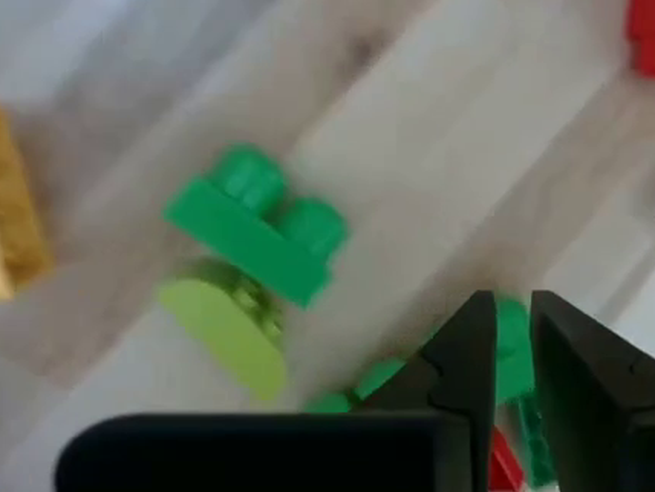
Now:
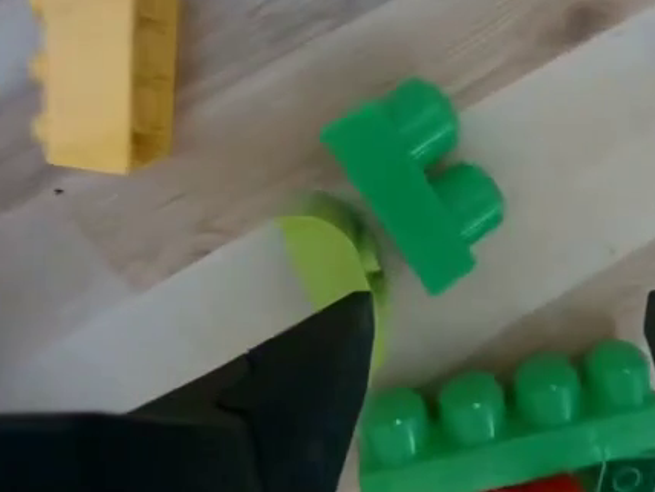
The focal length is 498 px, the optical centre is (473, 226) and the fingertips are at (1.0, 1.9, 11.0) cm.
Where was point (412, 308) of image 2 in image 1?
[299, 322]
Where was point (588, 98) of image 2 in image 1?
[393, 108]
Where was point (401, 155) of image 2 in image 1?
[236, 210]
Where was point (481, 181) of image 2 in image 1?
[315, 210]
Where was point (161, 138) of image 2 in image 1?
[39, 256]
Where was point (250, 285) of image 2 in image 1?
[163, 351]
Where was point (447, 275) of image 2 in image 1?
[308, 289]
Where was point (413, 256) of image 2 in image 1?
[274, 284]
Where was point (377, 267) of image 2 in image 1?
[252, 301]
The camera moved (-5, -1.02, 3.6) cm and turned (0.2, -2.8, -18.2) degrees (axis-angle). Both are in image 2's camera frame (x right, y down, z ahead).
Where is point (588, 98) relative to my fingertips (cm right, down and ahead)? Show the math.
In image 1: (393, 108)
Lens distortion: small
Without the rotation = (393, 108) rotated by (-0.2, 2.8, 18.2) degrees = (458, 95)
Shift in x = 458 - 588 = -130 px
Pixels from centre = 458 - 473 = -15 px
Depth = (focal length · move right - pixels from centre · move ahead) / shift = (498 · (-5) - (-15) · 3.6) / (-130) = (-2490 - (-54)) / (-130) = -2436 / (-130) = 18.7 cm
Right of the camera = (x - centre x) · depth / focal length = (588 - 473) · 18.7 / 498 = 4.3 cm
Down from the camera = (y - centre y) · depth / focal length = (98 - 226) · 18.7 / 498 = -4.8 cm
Offset = (right, down, depth) - fingertips = (4.3, -4.8, 18.7) - (1.0, 1.9, 11.0) = (3.3, -6.7, 7.7) cm
Is that point where the fingertips would close? no
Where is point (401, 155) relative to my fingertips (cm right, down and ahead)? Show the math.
In image 1: (236, 210)
Lens distortion: small
Without the rotation = (236, 210) rotated by (-0.2, 2.8, 18.2) degrees = (281, 144)
Shift in x = 281 - 401 = -120 px
Pixels from centre = 281 - 473 = -192 px
Depth = (focal length · move right - pixels from centre · move ahead) / shift = (498 · (-5) - (-192) · 3.6) / (-120) = (-2490 - (-691.2)) / (-120) = -1798.8 / (-120) = 15.0 cm
Right of the camera = (x - centre x) · depth / focal length = (401 - 473) · 15.0 / 498 = -2.2 cm
Down from the camera = (y - centre y) · depth / focal length = (155 - 226) · 15.0 / 498 = -2.1 cm
Offset = (right, down, depth) - fingertips = (-2.2, -2.1, 15.0) - (1.0, 1.9, 11.0) = (-3.2, -4.0, 4.0) cm
Is that point where the fingertips would close? no
